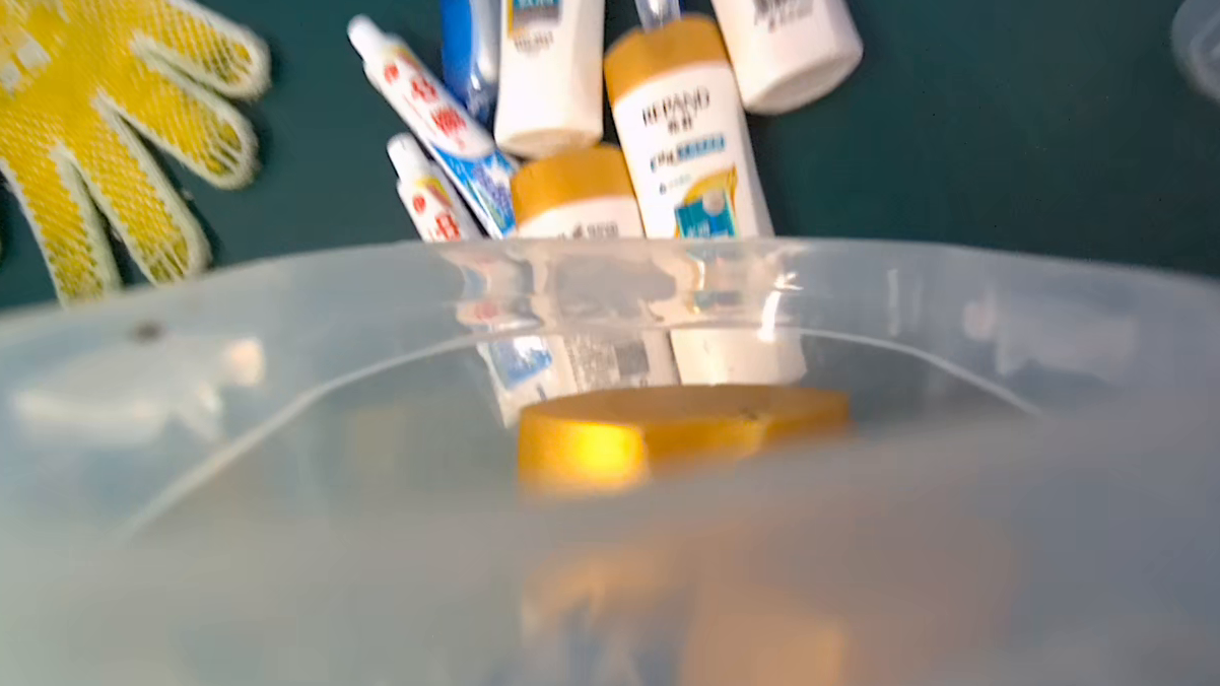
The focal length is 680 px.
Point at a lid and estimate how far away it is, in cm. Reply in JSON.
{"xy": [650, 53], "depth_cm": 22.8}
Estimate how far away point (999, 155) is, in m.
0.226
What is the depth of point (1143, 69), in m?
0.220
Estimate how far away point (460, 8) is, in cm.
25.3
